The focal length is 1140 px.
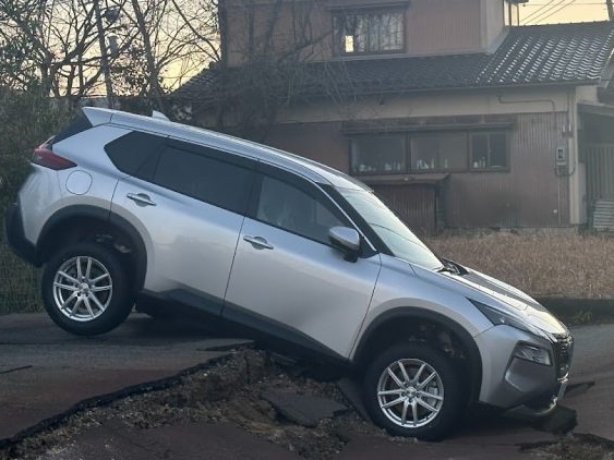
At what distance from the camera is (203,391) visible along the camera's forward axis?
24.5 ft

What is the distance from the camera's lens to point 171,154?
29.7 feet

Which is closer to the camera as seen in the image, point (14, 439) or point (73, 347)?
point (14, 439)

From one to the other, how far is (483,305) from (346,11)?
20.7m

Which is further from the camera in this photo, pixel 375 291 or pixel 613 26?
pixel 613 26

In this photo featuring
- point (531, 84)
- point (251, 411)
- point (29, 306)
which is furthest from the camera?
point (531, 84)

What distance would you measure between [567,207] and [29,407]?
20.5 m

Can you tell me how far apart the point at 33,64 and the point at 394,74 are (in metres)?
11.5

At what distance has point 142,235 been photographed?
8.73 m

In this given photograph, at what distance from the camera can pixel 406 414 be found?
7.78 metres

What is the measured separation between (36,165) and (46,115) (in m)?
6.64

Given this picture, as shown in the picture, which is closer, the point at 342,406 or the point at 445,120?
the point at 342,406

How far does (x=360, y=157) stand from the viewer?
27266 mm

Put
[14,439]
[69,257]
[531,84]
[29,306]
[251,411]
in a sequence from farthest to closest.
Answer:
[531,84] > [29,306] > [69,257] > [251,411] > [14,439]

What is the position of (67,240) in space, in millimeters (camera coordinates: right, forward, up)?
(-1878, 9163, -78)

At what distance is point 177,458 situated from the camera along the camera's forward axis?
6.18m

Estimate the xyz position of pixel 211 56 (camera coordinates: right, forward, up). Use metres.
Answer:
(-1.84, 22.14, 3.35)

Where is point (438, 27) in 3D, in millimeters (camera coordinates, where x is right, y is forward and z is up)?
(3187, 27426, 4897)

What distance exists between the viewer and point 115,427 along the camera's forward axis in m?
6.42

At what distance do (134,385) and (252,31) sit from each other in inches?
618

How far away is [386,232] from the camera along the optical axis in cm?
858

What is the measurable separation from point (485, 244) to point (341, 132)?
9.92m

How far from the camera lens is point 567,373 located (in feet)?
27.0
